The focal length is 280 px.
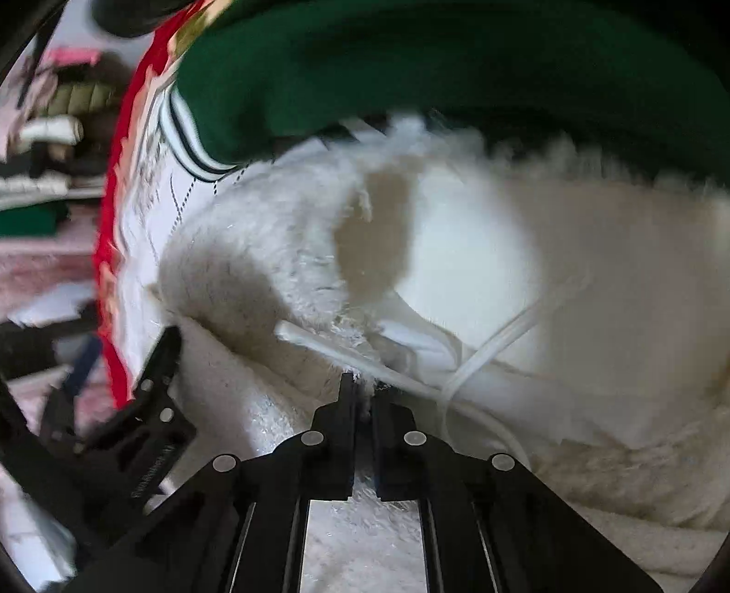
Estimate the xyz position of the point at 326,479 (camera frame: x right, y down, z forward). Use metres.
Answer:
(-0.010, 0.048, 0.064)

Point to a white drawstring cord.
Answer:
(484,361)

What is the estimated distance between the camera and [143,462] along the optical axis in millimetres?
82

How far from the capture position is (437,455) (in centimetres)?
6.5

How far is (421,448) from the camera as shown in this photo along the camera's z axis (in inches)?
2.67

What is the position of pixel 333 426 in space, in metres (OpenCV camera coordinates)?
(-0.010, 0.040, 0.080)

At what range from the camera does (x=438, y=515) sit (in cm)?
4.6

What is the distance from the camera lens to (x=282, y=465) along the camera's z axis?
2.40 inches

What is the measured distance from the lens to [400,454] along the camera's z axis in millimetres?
69

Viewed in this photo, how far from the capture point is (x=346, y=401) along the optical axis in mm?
89

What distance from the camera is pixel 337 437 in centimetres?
7.6
